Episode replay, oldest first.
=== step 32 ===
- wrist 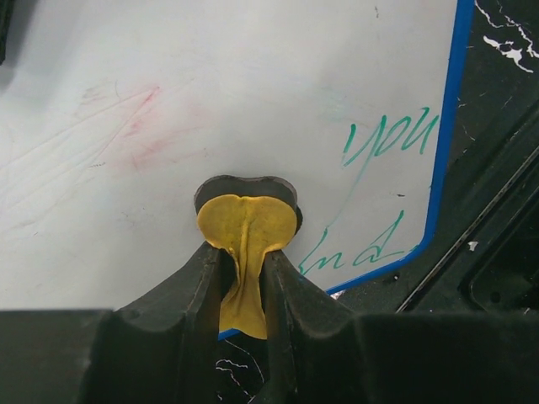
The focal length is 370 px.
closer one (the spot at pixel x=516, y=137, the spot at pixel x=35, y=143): The spot at pixel x=35, y=143
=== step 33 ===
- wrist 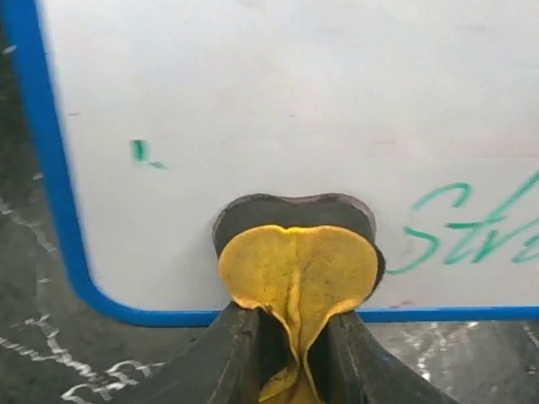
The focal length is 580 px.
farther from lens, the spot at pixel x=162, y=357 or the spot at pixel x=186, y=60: The spot at pixel x=162, y=357
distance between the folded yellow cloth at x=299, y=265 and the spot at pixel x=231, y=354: 1 in
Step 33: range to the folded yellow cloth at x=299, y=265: 5 in
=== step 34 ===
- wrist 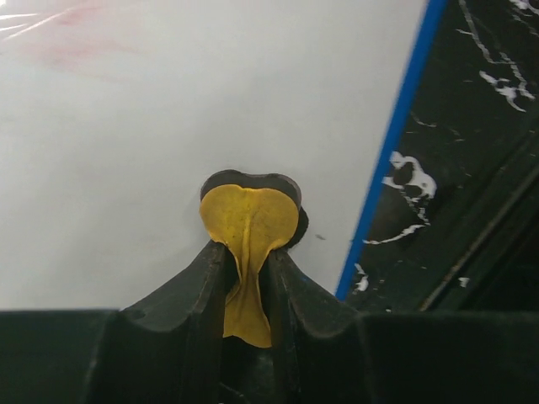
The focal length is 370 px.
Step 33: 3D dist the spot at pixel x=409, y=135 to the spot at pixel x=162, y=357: 4 in
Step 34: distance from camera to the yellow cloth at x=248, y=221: 5 in
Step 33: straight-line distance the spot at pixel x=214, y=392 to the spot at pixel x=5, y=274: 4 in
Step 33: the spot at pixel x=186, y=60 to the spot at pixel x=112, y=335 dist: 3 in
